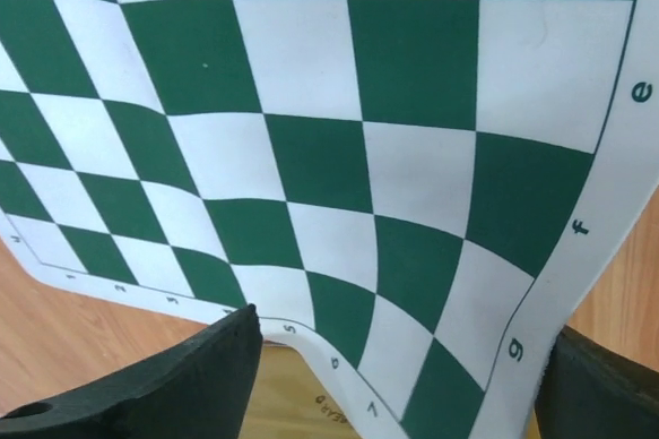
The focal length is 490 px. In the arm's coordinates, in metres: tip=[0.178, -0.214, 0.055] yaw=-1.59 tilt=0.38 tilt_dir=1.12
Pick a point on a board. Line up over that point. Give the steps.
Board: at (362, 157)
Spot straight below the gripper: (427, 245)
Offset right in the image ~ -0.026 m
Offset up in the image ~ 0.029 m
Image right, in the arm's axes = (cos(yaw), sin(yaw)) = (cos(-1.59), sin(-1.59)) = (-0.019, -1.000)
Image up, in the arm's axes = (-sin(yaw), cos(yaw)) = (1.000, -0.019)
Move = offset right * image right + offset up * image up = -0.026 * (-0.019, -1.000) + 0.029 * (1.000, -0.019) = (0.029, 0.025) m
Goal = tip + move = (0.178, -0.214) + (0.029, 0.025) = (0.207, -0.189) m
Length of the move = sqrt(0.029**2 + 0.025**2) = 0.038 m
Already lined up (within 0.02 m)? 0.038 >= 0.02, so no
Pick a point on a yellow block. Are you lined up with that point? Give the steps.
Yellow block: at (296, 421)
Spot straight below the gripper: (427, 245)
Offset right in the image ~ -0.044 m
Offset up in the image ~ -0.087 m
Image right, in the arm's axes = (cos(yaw), sin(yaw)) = (cos(-1.59), sin(-1.59)) = (-0.019, -1.000)
Image up, in the arm's axes = (-sin(yaw), cos(yaw)) = (1.000, -0.019)
Move = offset right * image right + offset up * image up = -0.044 * (-0.019, -1.000) + (-0.087) * (1.000, -0.019) = (-0.086, 0.046) m
Goal = tip + move = (0.178, -0.214) + (-0.086, 0.046) = (0.092, -0.168) m
Length of the move = sqrt((-0.086)**2 + 0.046**2) = 0.098 m
Lined up (within 0.02 m)? 0.098 >= 0.02, so no
